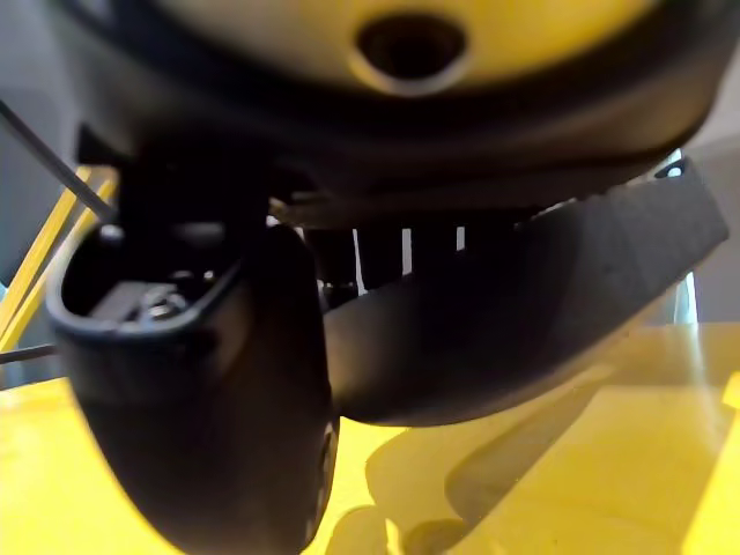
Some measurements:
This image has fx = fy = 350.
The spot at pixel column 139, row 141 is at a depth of 5.1 cm.
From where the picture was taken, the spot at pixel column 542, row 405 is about 18.1 cm away.
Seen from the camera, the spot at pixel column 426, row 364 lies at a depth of 7.8 cm.
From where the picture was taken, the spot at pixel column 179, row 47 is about 4.3 cm away.
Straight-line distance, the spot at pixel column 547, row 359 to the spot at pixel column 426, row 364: 2.7 cm.
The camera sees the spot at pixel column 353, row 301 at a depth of 8.4 cm.
